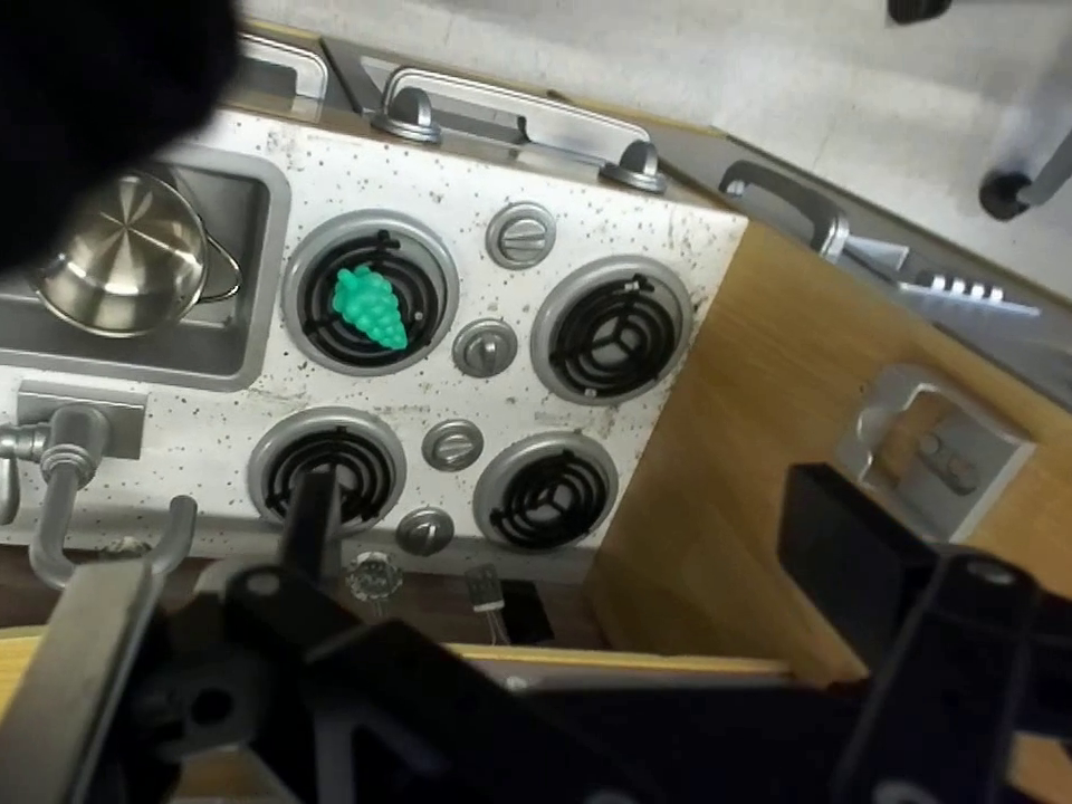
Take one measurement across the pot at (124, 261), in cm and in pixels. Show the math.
Physical size ≈ 12.8 cm
Edge pixels: (52, 313), (199, 215)
Size in the image = √((199 − 52)² + (313 − 215)²) = 177 px
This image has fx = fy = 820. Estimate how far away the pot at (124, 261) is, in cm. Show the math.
Distance = focal length × physical size ÷ size in the image = 820 × 12.8 ÷ 177 = 59.3 cm
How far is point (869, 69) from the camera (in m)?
1.173
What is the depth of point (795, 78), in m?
1.161
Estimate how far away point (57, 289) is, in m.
0.595
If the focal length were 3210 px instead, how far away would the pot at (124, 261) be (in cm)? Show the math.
Distance = focal length × physical size ÷ size in the image = 3210 × 12.8 ÷ 177 = 232.1 cm
